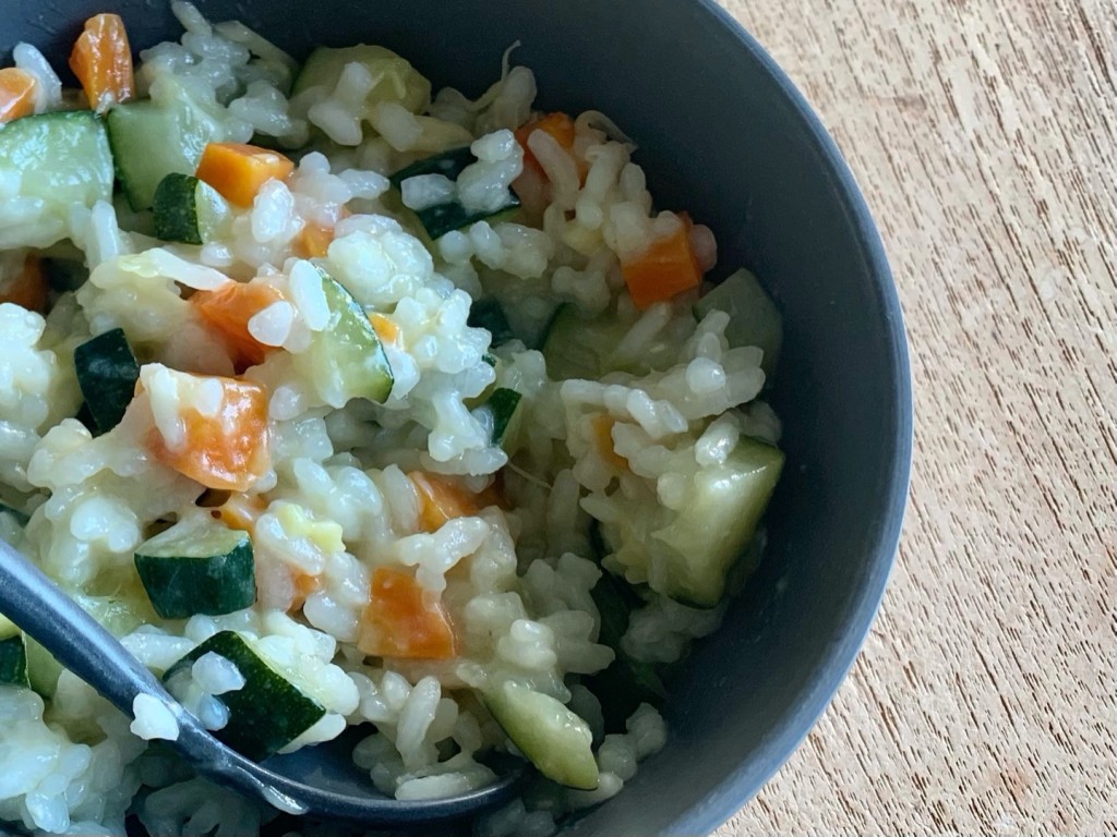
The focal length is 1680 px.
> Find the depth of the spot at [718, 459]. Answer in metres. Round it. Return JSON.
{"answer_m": 0.23}
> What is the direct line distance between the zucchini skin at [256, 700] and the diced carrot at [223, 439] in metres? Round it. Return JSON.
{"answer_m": 0.04}
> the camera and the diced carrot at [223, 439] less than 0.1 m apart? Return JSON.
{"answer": false}
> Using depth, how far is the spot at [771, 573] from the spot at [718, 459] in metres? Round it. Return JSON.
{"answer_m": 0.02}
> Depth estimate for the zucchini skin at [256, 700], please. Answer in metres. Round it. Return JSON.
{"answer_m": 0.22}
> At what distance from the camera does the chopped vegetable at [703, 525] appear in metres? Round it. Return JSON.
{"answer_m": 0.23}
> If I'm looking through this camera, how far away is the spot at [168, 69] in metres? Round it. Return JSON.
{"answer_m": 0.25}
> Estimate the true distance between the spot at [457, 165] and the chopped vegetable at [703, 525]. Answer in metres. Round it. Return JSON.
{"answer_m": 0.07}
